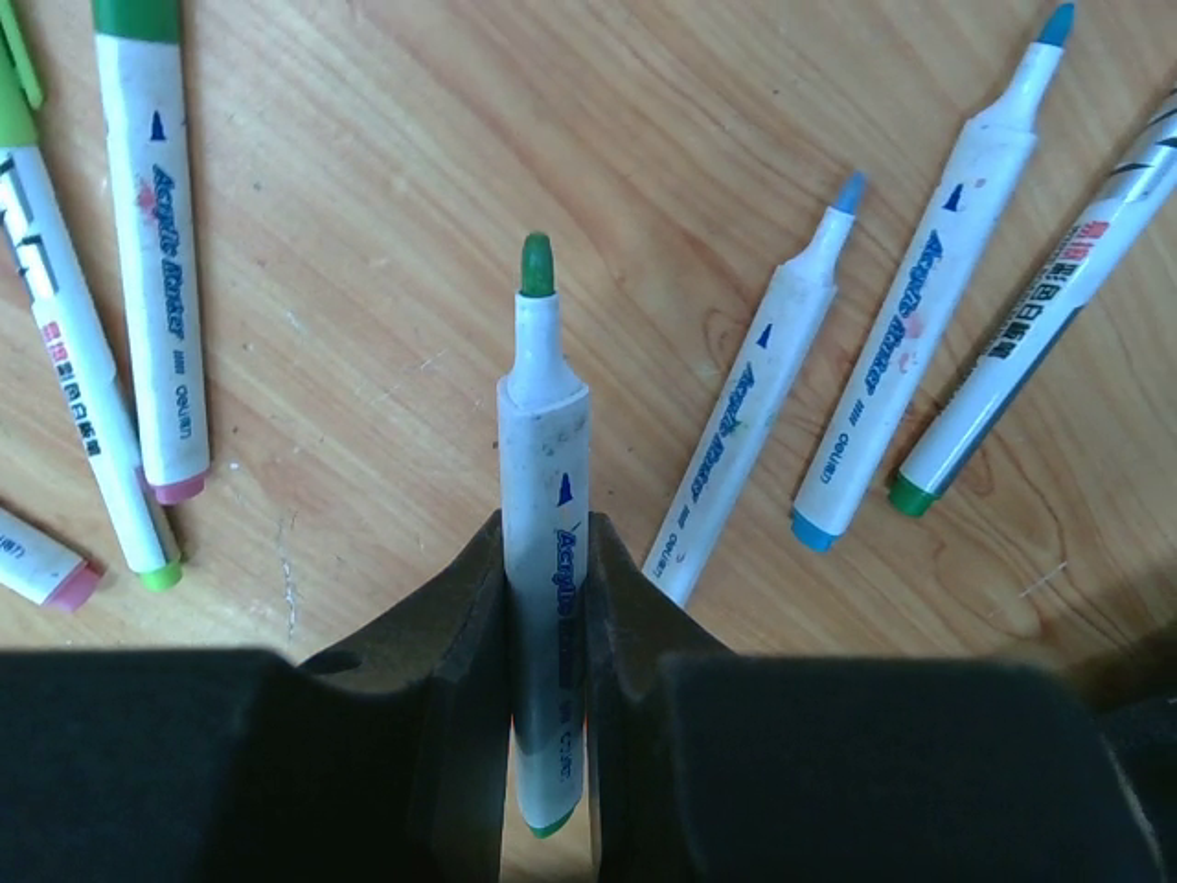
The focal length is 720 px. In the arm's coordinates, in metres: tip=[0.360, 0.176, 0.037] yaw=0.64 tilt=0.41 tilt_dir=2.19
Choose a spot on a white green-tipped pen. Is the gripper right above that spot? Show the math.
White green-tipped pen: pixel (541, 396)
Where the gripper would land: (552, 531)
Offset right in the image ≈ 0.000 m
Offset up in the image ≈ 0.047 m
Image right, in the arm's axes = (cos(yaw), sin(yaw)) = (cos(0.64), sin(0.64)) = (0.802, 0.597)
Image up, in the arm's axes = (-sin(yaw), cos(yaw)) = (-0.597, 0.802)
Move = offset right × image right + offset up × image up = 0.000 × (0.802, 0.597) + 0.047 × (-0.597, 0.802) = (-0.028, 0.038) m
New position = tip + move = (0.360, 0.176) + (-0.028, 0.038) = (0.332, 0.214) m
Length of the move = √((-0.028)² + 0.038²) = 0.047 m
Lined up (within 0.02 m)? 0.047 ≥ 0.02, so no
